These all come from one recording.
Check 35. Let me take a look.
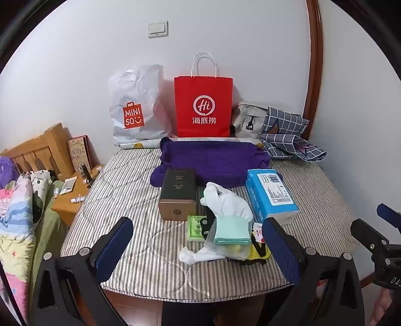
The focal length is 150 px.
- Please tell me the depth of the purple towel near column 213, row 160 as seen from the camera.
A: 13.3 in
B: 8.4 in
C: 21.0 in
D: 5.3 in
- C: 21.0 in
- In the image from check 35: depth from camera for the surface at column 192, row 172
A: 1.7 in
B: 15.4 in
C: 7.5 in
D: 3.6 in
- B: 15.4 in
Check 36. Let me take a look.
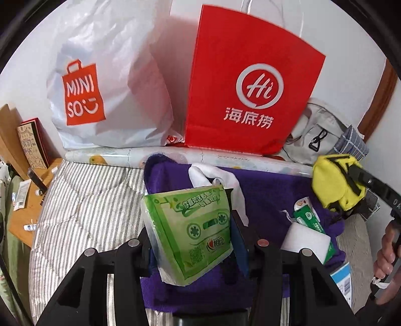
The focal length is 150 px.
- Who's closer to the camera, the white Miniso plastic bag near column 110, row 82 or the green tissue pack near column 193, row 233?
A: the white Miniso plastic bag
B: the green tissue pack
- B: the green tissue pack
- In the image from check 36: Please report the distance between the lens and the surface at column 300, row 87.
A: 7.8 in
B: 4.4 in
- A: 7.8 in
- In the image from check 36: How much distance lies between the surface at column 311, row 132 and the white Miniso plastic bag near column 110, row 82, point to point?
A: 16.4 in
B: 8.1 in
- A: 16.4 in
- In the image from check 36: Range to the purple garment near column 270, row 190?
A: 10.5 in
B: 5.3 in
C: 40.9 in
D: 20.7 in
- A: 10.5 in
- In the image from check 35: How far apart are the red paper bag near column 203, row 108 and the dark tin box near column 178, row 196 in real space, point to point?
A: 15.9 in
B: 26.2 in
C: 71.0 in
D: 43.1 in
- A: 15.9 in
